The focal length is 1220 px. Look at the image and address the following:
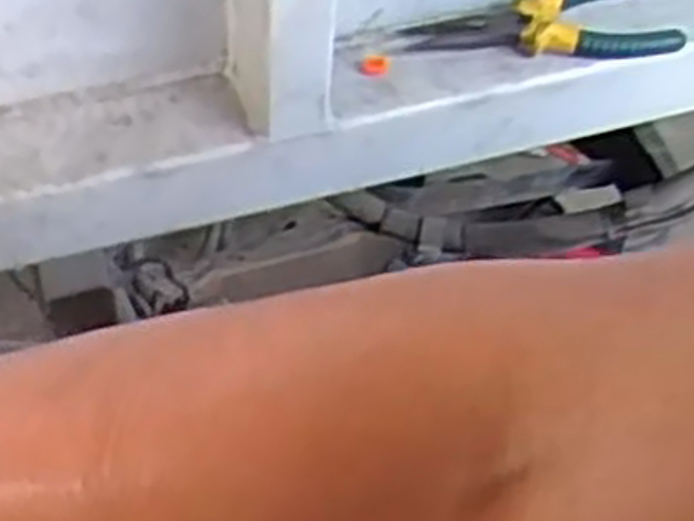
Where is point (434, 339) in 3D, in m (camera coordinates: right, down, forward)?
(0.020, 0.018, 0.278)

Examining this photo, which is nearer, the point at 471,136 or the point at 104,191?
the point at 104,191

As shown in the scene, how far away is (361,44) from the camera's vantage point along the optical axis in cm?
84.5

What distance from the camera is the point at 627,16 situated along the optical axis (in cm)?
86.0

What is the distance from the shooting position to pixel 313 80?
0.77 metres

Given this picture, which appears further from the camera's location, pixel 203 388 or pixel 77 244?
pixel 77 244

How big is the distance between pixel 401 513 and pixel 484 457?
2.4cm

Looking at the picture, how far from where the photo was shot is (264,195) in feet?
2.73

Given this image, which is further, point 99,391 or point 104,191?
point 104,191

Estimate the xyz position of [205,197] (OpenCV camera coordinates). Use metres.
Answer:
(-0.094, -0.042, 0.812)

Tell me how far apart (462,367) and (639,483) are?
0.147 ft

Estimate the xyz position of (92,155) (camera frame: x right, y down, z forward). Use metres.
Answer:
(-0.163, -0.067, 0.778)

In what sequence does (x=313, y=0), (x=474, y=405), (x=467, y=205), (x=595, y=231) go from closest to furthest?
(x=474, y=405), (x=313, y=0), (x=595, y=231), (x=467, y=205)

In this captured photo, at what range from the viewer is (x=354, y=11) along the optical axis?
83.3 cm

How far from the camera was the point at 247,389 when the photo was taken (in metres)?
0.28

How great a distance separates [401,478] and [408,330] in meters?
0.03

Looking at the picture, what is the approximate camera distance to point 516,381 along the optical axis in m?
0.27

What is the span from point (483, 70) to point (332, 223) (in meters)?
0.34

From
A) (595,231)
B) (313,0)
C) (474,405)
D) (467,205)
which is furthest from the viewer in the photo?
(467,205)

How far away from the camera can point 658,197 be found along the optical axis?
3.494ft

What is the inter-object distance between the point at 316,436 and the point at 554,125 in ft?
2.08

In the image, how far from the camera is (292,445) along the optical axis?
272mm

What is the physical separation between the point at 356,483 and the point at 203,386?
0.136 feet
